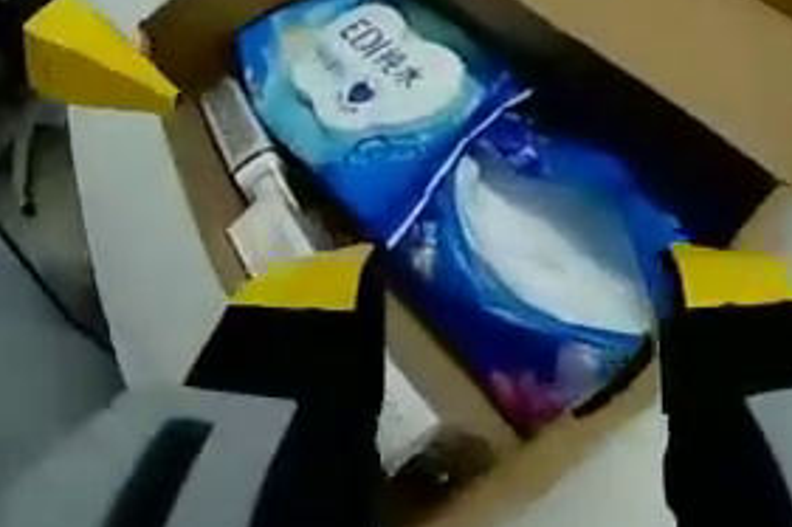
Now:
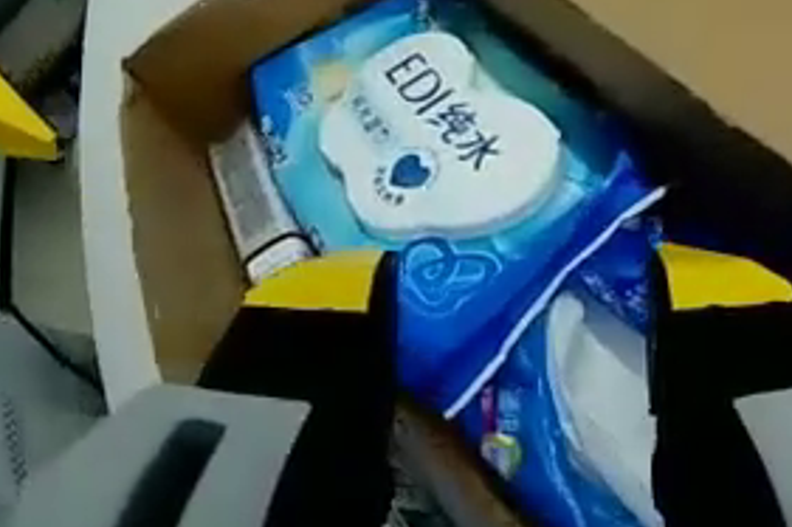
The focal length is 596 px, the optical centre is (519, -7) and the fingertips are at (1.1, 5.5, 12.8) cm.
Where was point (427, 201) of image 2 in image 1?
[373, 110]
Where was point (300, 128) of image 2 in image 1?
[274, 74]
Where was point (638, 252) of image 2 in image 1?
[519, 133]
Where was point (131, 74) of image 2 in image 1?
[147, 32]
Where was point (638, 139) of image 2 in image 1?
[514, 62]
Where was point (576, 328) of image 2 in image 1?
[475, 180]
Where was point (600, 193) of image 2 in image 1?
[489, 95]
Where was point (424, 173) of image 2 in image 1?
[370, 93]
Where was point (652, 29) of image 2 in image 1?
out of view
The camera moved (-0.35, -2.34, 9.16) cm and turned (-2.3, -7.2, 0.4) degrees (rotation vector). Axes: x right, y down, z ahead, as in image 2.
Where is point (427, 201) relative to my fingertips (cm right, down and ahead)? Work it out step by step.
Same point in image 1: (373, 110)
Lens distortion: small
Without the rotation = (373, 110) rotated by (2.3, 7.2, -0.4) degrees = (452, 84)
Parallax in y = 84 - 201 = -117 px
Pixels from centre = 84 - (-7) = 91 px
Depth = (focal length * move down - pixels from centre * move ahead) / parallax = (596 * (-2.34) - 91 * 9.16) / (-117) = (-1394.64 - 833.56) / (-117) = -2228.2 / (-117) = 19.0 cm
Right of the camera: about -3.1 cm
Down from the camera: about 7.0 cm
Offset = (right, down, depth) - fingertips = (-3.1, 7.0, 19.0) - (1.1, 5.5, 12.8) = (-4.2, 1.5, 6.2) cm
Would closing now pinch that exact spot? no
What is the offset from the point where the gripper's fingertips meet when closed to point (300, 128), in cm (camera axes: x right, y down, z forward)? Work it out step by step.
Same point in image 1: (274, 74)
Lens distortion: significant, but it mostly cancels in the depth
Without the rotation = (274, 74) rotated by (2.3, 7.2, -0.4) degrees = (359, 48)
Parallax in y = 48 - 128 = -80 px
Pixels from centre = 48 - (-7) = 55 px
Depth = (focal length * move down - pixels from centre * move ahead) / parallax = (596 * (-2.34) - 55 * 9.16) / (-80) = (-1394.64 - 503.8) / (-80) = -1898.44 / (-80) = 23.7 cm
Right of the camera: about -9.3 cm
Down from the camera: about 5.7 cm
Offset = (right, down, depth) - fingertips = (-9.3, 5.7, 23.7) - (1.1, 5.5, 12.8) = (-10.4, 0.2, 10.9) cm
Would closing now pinch that exact spot? no
